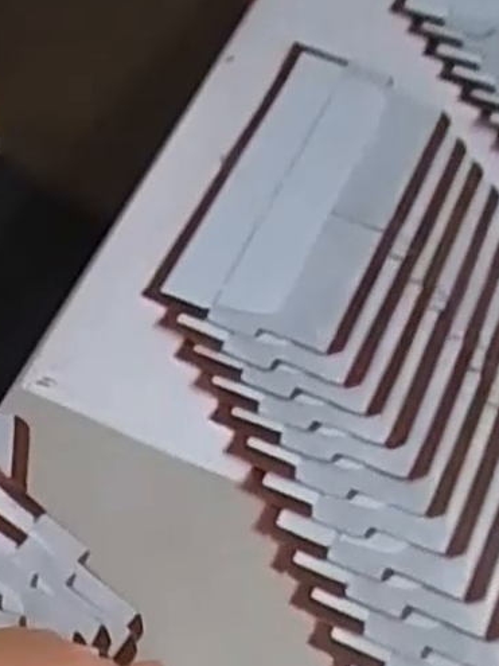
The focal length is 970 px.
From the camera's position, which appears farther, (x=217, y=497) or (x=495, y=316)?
(x=495, y=316)

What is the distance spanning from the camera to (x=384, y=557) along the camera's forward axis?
520 millimetres

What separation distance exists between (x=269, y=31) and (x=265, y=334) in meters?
0.247

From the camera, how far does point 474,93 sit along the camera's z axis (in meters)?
0.724

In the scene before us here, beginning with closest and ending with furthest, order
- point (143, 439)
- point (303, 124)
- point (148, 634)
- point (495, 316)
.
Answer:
point (148, 634)
point (143, 439)
point (495, 316)
point (303, 124)

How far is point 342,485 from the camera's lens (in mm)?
543

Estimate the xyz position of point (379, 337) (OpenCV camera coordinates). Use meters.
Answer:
(0.078, 0.004, 0.596)

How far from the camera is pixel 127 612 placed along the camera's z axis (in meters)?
0.493

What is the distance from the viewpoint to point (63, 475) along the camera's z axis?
0.532 m

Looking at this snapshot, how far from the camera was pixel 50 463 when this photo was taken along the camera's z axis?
533mm

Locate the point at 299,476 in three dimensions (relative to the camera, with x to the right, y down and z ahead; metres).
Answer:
(0.028, 0.081, 0.545)

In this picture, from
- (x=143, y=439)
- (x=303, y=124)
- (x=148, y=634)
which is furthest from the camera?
(x=303, y=124)

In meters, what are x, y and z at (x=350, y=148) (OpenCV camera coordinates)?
(0.066, -0.120, 0.678)

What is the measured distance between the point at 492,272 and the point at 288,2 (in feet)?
0.833

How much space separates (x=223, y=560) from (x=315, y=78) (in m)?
0.360

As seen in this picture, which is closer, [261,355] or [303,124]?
[261,355]

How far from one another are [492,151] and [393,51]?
0.351 ft

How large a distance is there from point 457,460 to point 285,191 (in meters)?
0.214

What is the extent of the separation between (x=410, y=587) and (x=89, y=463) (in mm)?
189

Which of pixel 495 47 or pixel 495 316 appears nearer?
pixel 495 316

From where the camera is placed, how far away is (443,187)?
0.671 meters

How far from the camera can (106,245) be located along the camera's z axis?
616 mm

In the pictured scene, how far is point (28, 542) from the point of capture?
50.1cm
